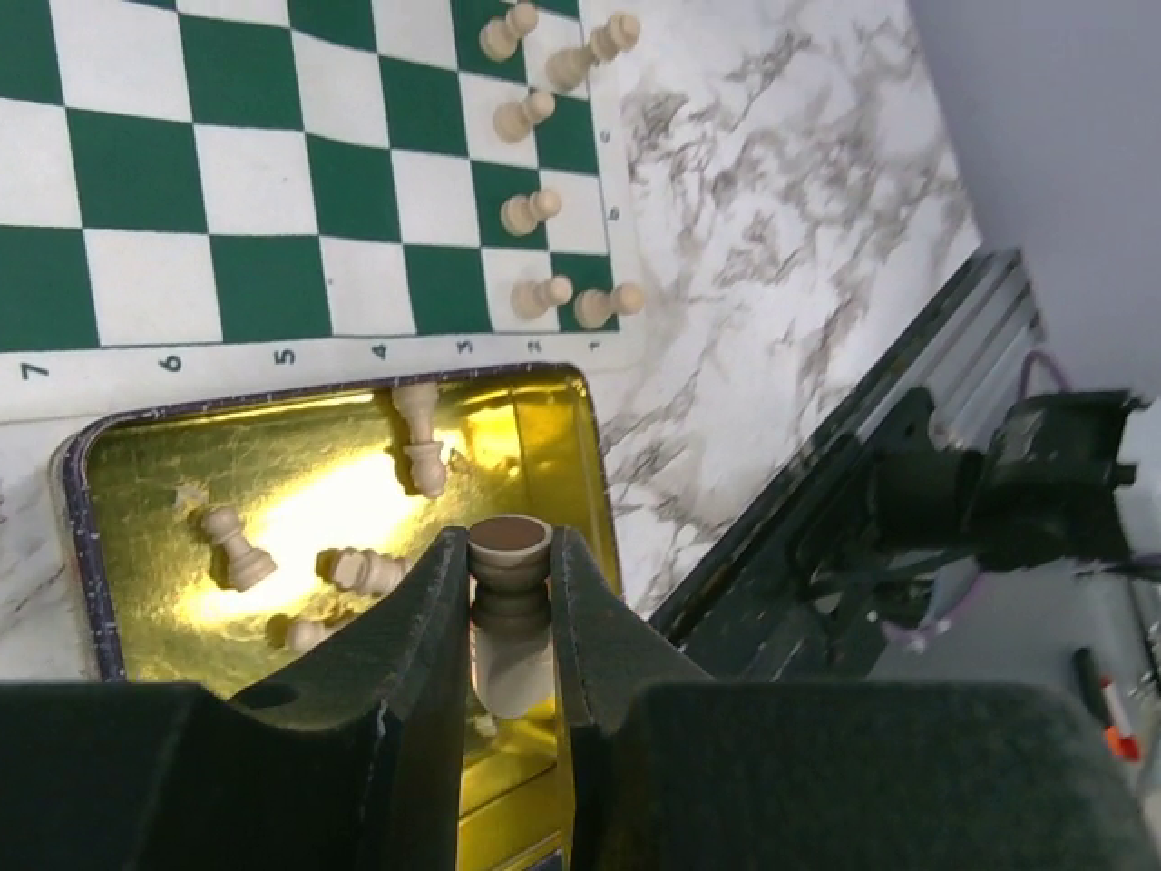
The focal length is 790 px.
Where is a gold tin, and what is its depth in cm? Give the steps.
Location: (283, 454)
Opposite edges: (79, 570), (604, 485)
Apparent size = √((604 − 79)² + (570 − 485)²) = 532 px
Physical size ≈ 17.3 cm
Distance from the camera = focal length × physical size / apparent size = 790 × 17.3 / 532 = 25.7 cm
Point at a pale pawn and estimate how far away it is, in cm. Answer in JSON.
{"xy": [539, 298], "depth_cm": 33.0}
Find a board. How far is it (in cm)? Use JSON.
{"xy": [133, 204], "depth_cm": 24.7}
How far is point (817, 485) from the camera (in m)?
0.473
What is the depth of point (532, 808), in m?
0.305
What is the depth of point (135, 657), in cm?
23.9
